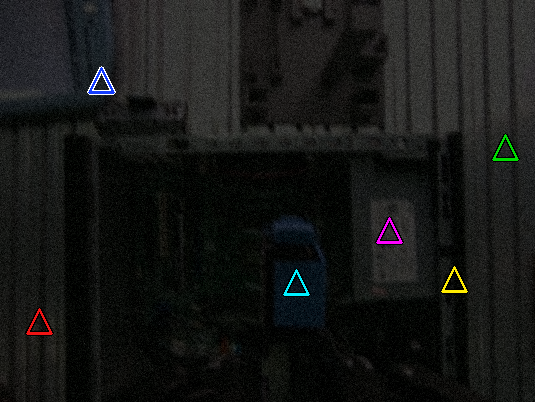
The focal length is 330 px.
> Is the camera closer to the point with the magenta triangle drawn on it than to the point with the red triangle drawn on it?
yes
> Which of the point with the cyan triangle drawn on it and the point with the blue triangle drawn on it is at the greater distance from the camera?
the point with the blue triangle drawn on it
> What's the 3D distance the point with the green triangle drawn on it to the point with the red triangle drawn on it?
709 mm
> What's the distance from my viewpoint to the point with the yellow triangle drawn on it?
303 mm
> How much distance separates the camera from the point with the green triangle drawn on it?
481 mm
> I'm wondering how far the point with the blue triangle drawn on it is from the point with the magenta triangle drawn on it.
396 mm
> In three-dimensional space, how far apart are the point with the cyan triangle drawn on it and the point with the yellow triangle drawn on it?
242 mm
